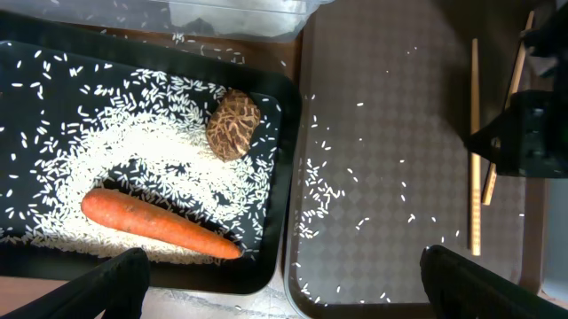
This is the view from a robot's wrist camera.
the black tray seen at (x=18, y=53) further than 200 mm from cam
Yep.
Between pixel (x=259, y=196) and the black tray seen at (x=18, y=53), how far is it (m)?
Approximately 0.239 m.
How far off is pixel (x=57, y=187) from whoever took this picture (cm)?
Approximately 24.4 cm.
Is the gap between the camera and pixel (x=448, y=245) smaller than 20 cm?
Nope.
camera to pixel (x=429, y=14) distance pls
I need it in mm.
Approximately 318 mm.
